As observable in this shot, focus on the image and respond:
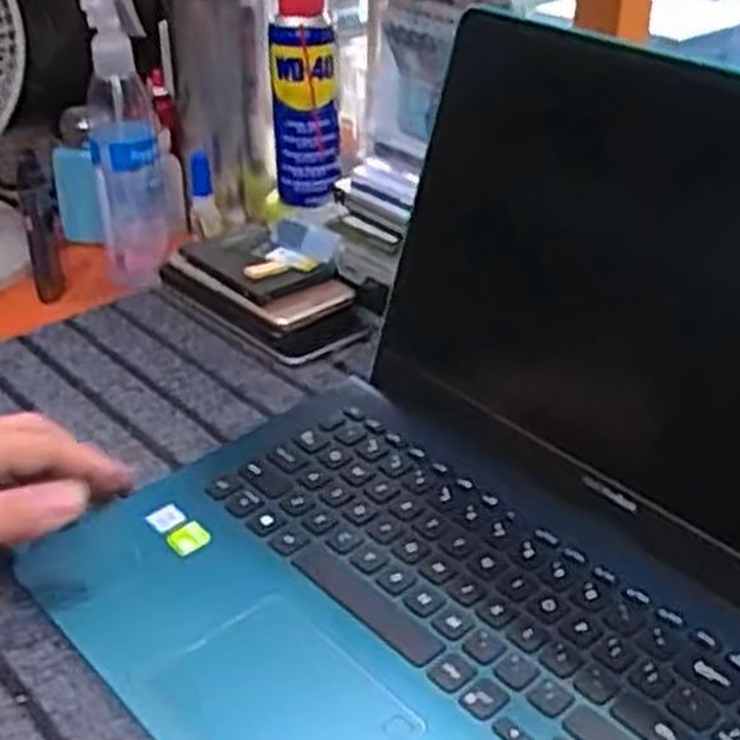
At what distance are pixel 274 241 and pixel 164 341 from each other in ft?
0.364

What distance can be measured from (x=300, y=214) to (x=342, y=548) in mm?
358

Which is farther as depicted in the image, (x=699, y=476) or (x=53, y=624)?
(x=699, y=476)

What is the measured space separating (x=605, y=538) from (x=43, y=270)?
510mm

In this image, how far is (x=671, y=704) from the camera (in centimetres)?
41.6

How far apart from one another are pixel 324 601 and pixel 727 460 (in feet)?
1.263

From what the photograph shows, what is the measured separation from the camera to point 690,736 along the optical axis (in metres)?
0.402

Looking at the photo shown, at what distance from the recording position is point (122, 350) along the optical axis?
716 mm

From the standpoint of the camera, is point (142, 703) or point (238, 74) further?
point (238, 74)

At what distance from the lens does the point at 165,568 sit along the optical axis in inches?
20.00

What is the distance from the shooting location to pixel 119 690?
17.67 inches

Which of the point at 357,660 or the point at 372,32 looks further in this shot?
the point at 372,32

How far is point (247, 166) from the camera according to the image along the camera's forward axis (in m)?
0.891

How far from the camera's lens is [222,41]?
822mm

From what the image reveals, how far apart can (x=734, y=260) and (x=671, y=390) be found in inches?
4.67

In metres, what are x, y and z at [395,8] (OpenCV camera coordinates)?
(0.018, -0.249, 0.707)

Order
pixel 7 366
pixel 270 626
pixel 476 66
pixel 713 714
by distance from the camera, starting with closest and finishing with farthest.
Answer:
pixel 713 714 → pixel 270 626 → pixel 476 66 → pixel 7 366

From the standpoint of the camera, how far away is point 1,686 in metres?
0.458

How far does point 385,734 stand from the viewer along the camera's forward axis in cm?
41.2

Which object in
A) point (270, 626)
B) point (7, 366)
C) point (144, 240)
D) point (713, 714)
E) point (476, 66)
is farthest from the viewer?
point (144, 240)

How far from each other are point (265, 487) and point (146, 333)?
230 mm

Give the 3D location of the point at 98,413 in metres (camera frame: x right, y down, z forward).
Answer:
(-0.168, 0.027, 0.638)

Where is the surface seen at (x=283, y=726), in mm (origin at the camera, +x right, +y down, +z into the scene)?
(-36, 148, 423)
